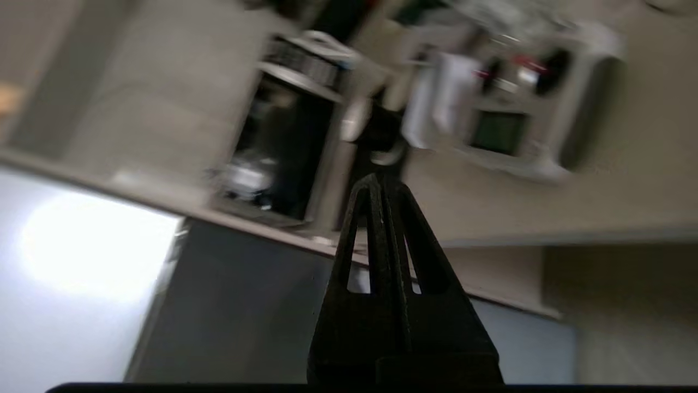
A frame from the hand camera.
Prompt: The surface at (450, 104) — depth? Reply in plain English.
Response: 531 mm, roughly.

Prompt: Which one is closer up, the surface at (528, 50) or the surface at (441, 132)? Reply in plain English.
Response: The closer one is the surface at (528, 50).

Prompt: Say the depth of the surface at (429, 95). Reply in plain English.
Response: Depth: 597 mm.

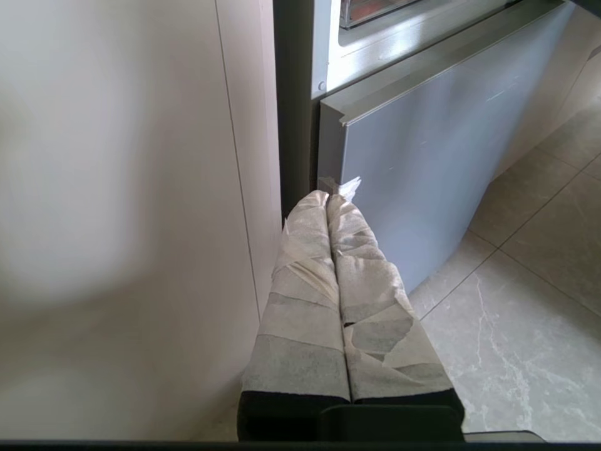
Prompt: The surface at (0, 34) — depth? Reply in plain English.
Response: 273 mm, roughly.

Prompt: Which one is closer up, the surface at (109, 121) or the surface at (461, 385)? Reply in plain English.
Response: The closer one is the surface at (109, 121).

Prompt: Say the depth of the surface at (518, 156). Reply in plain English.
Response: Depth: 1517 mm.

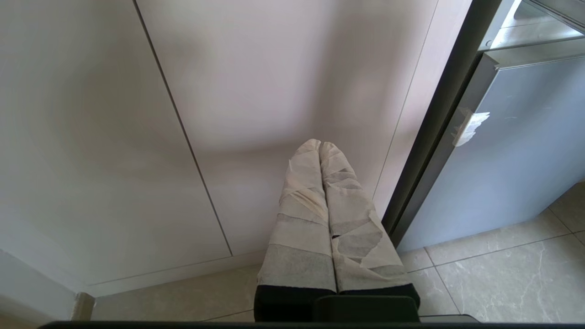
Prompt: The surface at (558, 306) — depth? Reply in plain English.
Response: 1019 mm, roughly.

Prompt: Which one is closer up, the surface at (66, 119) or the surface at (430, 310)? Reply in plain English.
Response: The closer one is the surface at (66, 119).

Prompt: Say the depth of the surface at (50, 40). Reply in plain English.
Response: Depth: 392 mm.

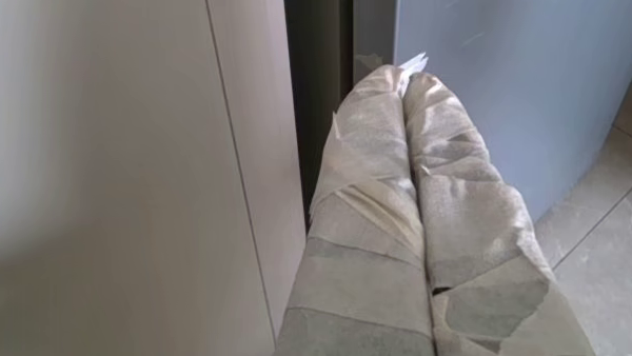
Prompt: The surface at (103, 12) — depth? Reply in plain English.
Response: 418 mm, roughly.

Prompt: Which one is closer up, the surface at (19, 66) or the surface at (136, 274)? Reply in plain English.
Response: The closer one is the surface at (19, 66).

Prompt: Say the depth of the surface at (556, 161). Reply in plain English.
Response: Depth: 1061 mm.

